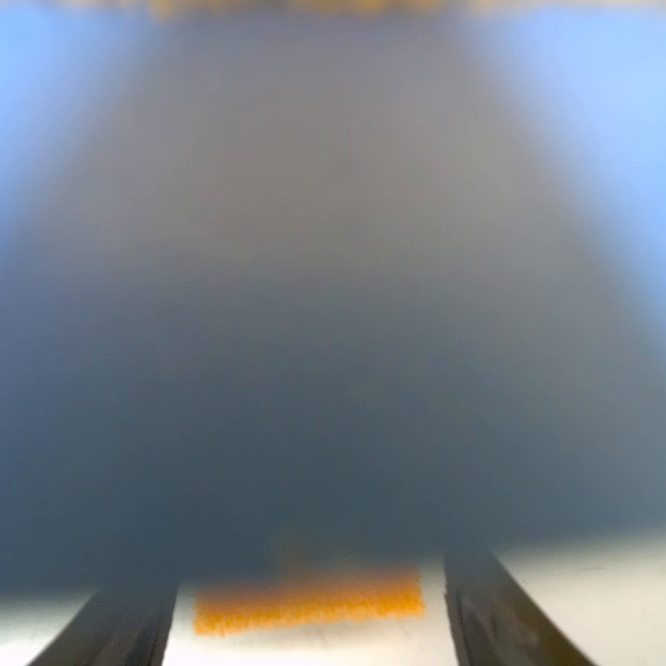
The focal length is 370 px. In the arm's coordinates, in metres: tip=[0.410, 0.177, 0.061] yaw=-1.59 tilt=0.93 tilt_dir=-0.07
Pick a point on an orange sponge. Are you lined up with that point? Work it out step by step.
Orange sponge: pixel (307, 606)
Where the gripper would land if lowered straight down: (305, 538)
Error right in the image ≈ 0.001 m
Error up in the image ≈ -0.020 m
Image right, in the arm's axes = (cos(yaw), sin(yaw)) = (cos(-1.59), sin(-1.59)) = (-0.019, -1.000)
Image up, in the arm's axes = (-sin(yaw), cos(yaw)) = (1.000, -0.019)
Move = error right × image right + error up × image up = 0.001 × (-0.019, -1.000) + (-0.020) × (1.000, -0.019) = (-0.020, -0.001) m
Target = tip + move = (0.410, 0.177) + (-0.020, -0.001) = (0.390, 0.176) m
Length of the move = √((-0.020)² + (-0.001)²) = 0.02002 m
Lined up (within 0.02 m)? 0.02002 ≥ 0.02, so no
